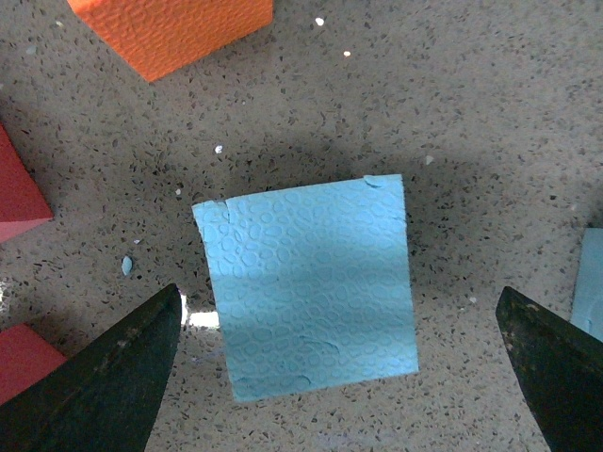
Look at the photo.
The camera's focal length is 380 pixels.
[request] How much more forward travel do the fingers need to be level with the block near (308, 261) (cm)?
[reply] approx. 0.6 cm
